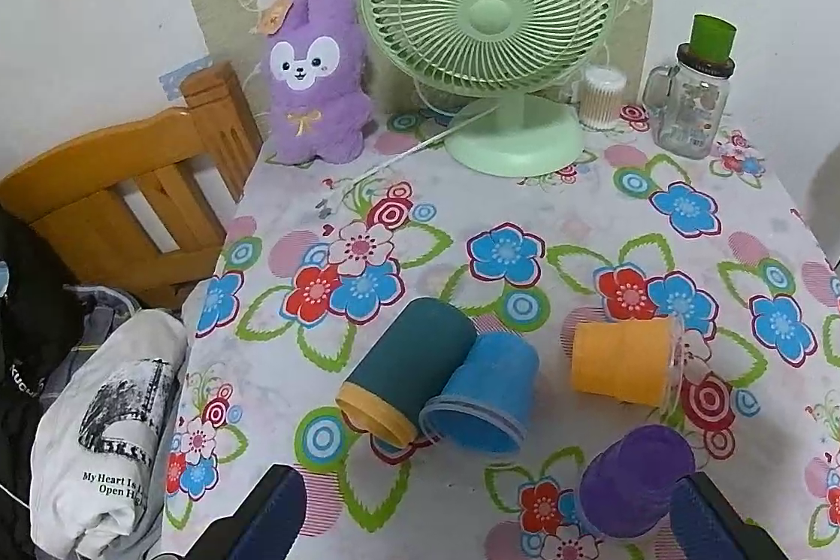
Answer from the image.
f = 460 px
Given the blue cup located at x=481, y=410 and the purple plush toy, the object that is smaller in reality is the blue cup.
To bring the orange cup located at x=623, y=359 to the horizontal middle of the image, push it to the left.
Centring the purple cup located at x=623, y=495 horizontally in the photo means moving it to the left.
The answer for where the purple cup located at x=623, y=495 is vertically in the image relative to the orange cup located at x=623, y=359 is down.
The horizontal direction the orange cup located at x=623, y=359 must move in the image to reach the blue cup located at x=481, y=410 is left.
